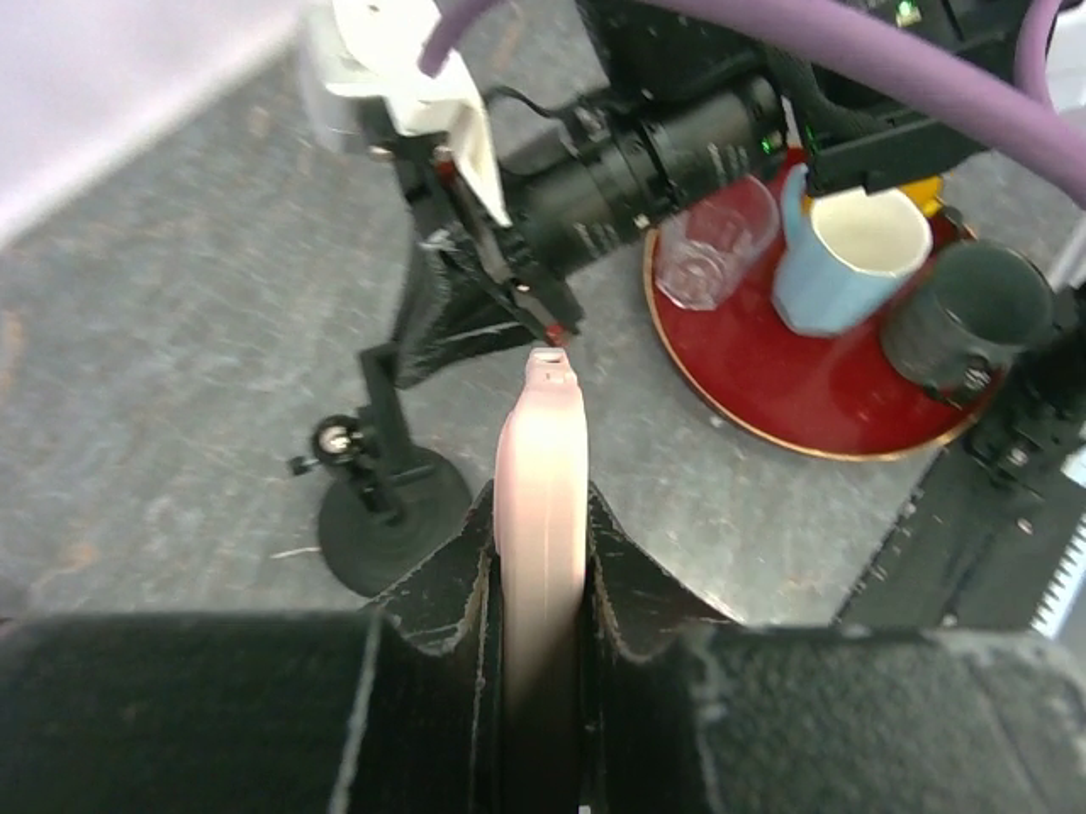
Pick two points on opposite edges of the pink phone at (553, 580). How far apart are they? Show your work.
Physical size ≈ 1.2 cm
Opposite edges: (499, 579), (584, 581)
Size in the image = sqrt((584 - 499)^2 + (581 - 579)^2) = 85 px
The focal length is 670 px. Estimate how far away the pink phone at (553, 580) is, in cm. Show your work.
Depth = focal length * physical size / size in the image = 670 * 1.2 / 85 = 9.5 cm
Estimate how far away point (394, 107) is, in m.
0.189
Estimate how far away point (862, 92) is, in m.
0.221
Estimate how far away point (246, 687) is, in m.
0.032
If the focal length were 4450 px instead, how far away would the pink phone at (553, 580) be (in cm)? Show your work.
Depth = focal length * physical size / size in the image = 4450 * 1.2 / 85 = 62.8 cm
